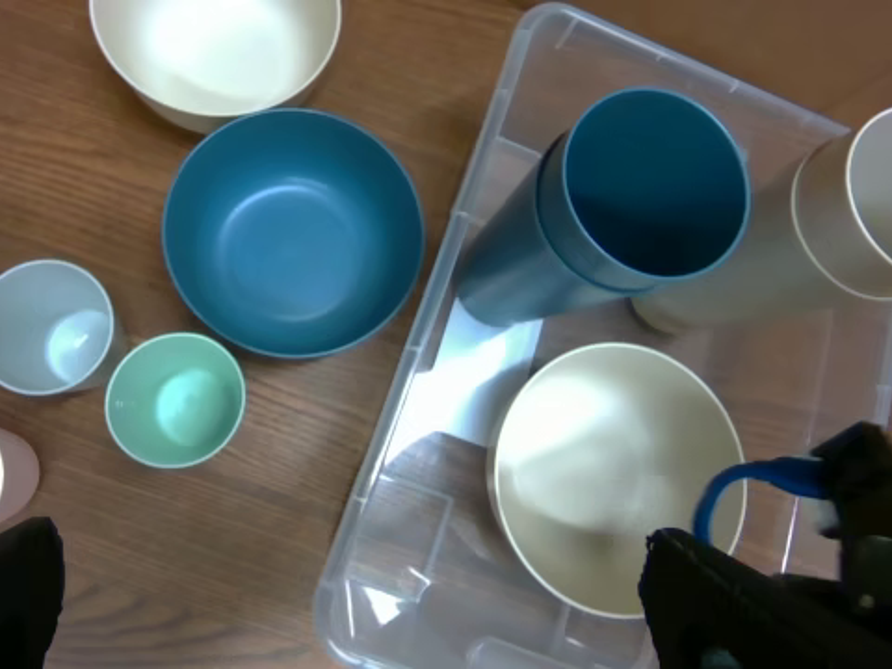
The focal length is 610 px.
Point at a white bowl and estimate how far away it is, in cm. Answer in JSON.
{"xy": [614, 446], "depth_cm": 45.2}
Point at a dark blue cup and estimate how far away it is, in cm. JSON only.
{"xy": [619, 222], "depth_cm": 34.1}
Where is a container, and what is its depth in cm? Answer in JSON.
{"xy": [433, 601], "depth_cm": 42.0}
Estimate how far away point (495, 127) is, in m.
0.344
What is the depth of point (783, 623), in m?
0.066
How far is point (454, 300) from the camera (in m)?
0.456
